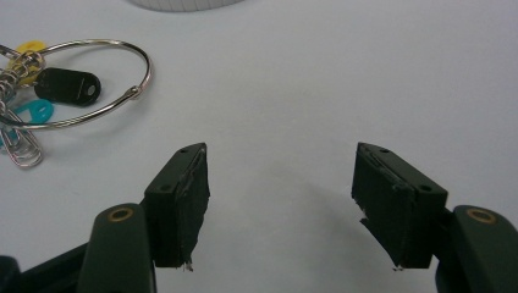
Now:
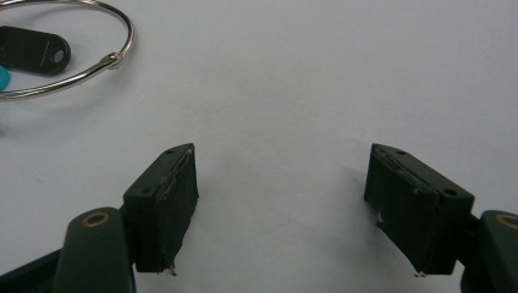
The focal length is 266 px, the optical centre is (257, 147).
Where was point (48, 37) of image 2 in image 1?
[83, 75]
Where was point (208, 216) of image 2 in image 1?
[212, 222]
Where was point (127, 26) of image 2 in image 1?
[146, 61]
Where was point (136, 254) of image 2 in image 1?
[155, 250]
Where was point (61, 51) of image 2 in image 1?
[93, 86]
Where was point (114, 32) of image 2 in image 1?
[135, 67]
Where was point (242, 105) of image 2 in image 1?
[242, 126]
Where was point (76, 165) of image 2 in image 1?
[105, 180]
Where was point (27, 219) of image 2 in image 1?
[67, 225]
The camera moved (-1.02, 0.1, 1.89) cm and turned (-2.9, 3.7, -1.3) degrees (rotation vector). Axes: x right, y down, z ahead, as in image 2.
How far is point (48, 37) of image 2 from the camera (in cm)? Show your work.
In image 1: (83, 75)
Lens distortion: small
With the camera's turn undone = (83, 75) rotated by (2.9, -3.7, 1.3) degrees = (56, 52)
Disparity in y = 52 - 37 = 15 px
Pixels from centre = 52 - 147 = -95 px
Depth = (focal length × move down - pixels from centre × move ahead) / disparity = (266 × 0.1 - (-95) × 1.89) / 15 = (26.6 - (-179.55)) / 15 = 206.15 / 15 = 13.7 cm
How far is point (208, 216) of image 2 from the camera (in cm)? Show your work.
In image 1: (212, 222)
Lens distortion: small
With the camera's turn undone = (212, 222) rotated by (2.9, -3.7, 1.3) degrees = (193, 207)
Disparity in x = 193 - 208 = -15 px
Pixels from centre = 193 - 257 = -64 px
Depth = (focal length × move right - pixels from centre × move ahead) / disparity = (266 × (-1.02) - (-64) × 1.89) / (-15) = (-271.32 - (-120.96)) / (-15) = -150.36 / (-15) = 10.0 cm
